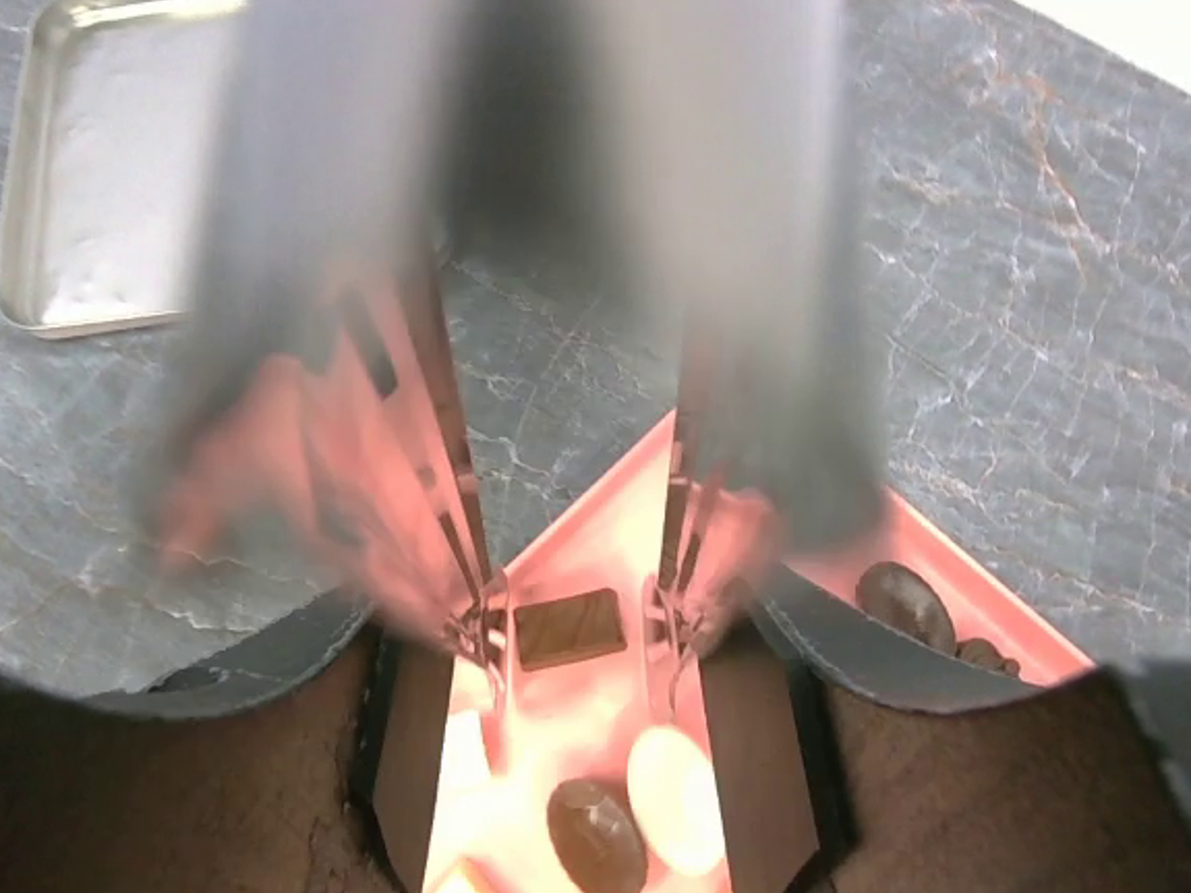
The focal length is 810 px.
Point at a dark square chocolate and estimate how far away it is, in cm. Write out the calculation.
Position in the image: (566, 624)
Edges: (517, 641), (620, 618)
Span in the image = sqrt((620 - 517)^2 + (641 - 618)^2) = 106 px
Real span ≈ 3.4 cm
Distance from the camera = focal length * real span / span in the image = 810 * 3.4 / 106 = 26.0 cm
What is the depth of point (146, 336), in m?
0.322
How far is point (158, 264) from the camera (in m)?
0.332
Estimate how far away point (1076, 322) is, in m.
0.315
